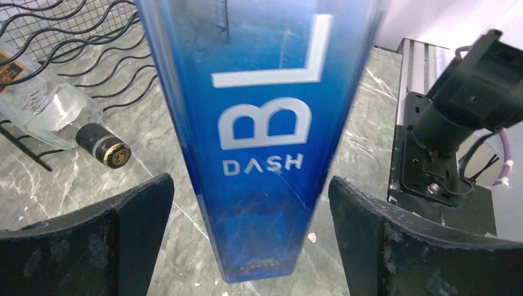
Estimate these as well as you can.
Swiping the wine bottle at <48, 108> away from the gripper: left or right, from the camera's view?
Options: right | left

left

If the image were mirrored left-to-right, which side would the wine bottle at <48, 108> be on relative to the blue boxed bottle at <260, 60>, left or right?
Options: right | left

right

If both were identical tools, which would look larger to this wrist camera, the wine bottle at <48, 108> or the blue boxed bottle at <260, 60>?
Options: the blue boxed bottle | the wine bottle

the blue boxed bottle

